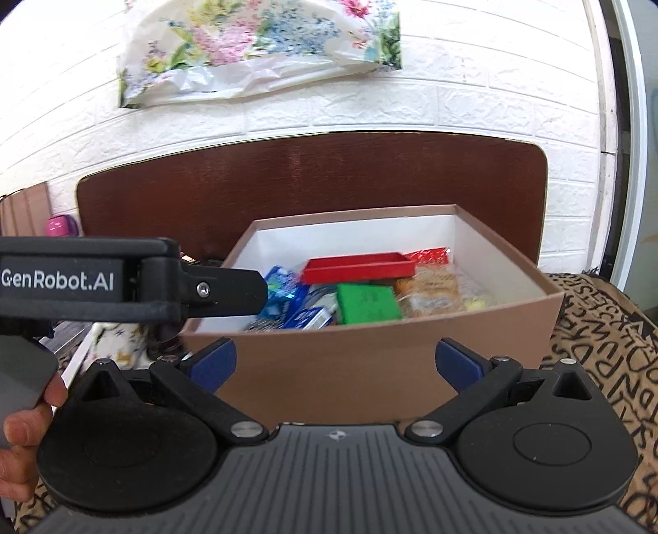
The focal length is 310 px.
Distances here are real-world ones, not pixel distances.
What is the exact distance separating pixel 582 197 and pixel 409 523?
0.683 meters

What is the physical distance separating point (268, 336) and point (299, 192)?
28.3 cm

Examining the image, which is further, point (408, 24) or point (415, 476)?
point (408, 24)

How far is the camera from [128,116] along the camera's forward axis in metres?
0.392

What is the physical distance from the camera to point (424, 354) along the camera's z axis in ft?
0.677

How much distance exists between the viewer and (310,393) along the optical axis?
22.3cm

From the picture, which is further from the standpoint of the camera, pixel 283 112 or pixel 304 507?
pixel 283 112

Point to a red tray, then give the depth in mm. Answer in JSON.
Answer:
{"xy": [358, 267], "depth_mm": 360}

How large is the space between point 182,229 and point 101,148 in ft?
0.799

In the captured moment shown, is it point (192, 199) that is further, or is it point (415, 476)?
point (192, 199)

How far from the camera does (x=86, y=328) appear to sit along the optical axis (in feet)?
1.192

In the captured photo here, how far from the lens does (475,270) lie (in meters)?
0.373

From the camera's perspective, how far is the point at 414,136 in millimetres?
399

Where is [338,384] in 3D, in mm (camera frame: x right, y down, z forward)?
(1, 87, 218)

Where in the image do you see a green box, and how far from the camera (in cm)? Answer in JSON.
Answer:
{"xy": [367, 303], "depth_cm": 30.2}

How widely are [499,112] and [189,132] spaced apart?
509mm

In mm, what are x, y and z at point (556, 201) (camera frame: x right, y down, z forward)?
(422, -130, 474)

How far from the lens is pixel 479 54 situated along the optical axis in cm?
37.5

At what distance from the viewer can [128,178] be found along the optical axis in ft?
1.370

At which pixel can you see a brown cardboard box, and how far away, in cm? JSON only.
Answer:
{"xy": [370, 353], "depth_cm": 20.4}
